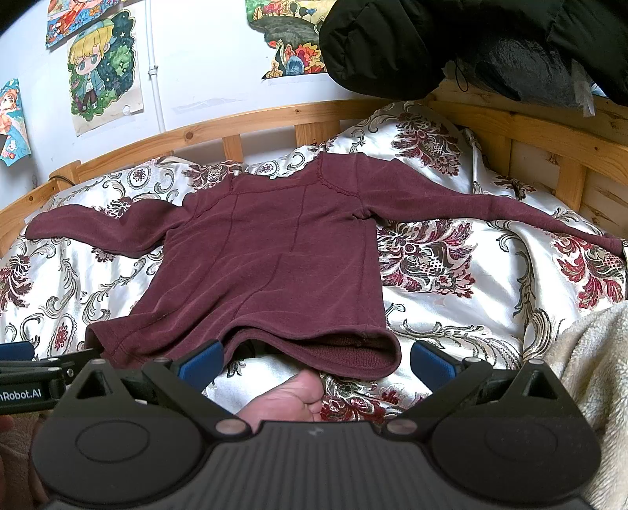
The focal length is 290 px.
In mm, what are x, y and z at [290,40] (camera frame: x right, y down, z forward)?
(-73, -628, 601)

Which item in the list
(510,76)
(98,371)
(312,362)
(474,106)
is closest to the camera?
(98,371)

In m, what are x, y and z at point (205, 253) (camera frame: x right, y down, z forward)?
(-0.181, -0.032, 0.445)

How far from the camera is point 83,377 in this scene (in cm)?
6.2

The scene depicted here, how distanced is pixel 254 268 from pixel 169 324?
125mm

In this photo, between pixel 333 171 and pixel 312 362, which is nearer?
pixel 312 362

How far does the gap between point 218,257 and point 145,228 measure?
0.617 feet

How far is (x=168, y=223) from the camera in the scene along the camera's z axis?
52.6 centimetres

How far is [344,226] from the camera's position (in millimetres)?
450

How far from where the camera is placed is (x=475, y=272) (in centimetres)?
30.4

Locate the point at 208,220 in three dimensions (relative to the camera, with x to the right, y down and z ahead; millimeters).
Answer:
(-200, -96, 503)

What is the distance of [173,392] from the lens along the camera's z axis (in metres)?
0.066

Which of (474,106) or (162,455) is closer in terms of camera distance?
(162,455)

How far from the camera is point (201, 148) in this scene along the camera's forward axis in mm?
677

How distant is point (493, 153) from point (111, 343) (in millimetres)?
700

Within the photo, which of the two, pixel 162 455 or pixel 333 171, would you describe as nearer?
pixel 162 455

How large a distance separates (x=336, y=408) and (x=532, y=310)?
0.723ft

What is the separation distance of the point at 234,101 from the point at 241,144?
0.455ft

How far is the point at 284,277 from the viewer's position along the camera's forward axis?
0.352 m

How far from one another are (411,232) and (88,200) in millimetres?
662

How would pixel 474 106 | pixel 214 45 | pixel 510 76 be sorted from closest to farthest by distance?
pixel 510 76 → pixel 474 106 → pixel 214 45

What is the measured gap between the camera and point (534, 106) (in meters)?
0.332

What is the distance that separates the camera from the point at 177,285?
0.382 m
